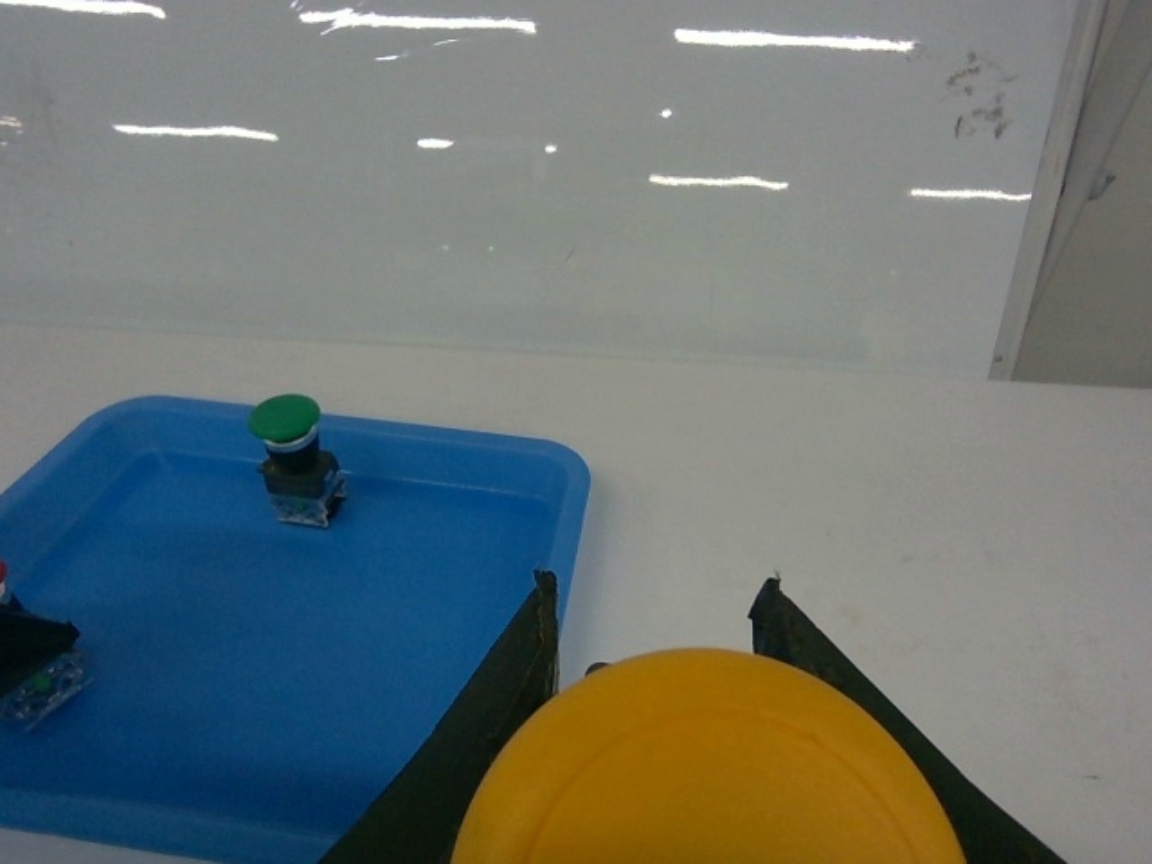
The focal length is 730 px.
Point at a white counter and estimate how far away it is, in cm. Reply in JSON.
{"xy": [864, 506], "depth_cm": 47.2}
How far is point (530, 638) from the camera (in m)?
0.09
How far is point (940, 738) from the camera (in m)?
0.35
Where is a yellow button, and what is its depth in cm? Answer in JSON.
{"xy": [711, 765], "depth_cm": 6.2}
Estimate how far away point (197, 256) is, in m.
0.60
